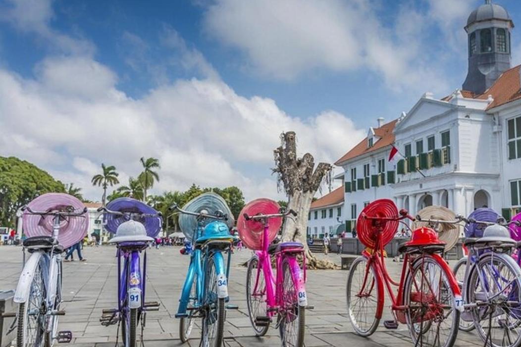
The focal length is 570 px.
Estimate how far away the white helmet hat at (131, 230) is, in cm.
492.6
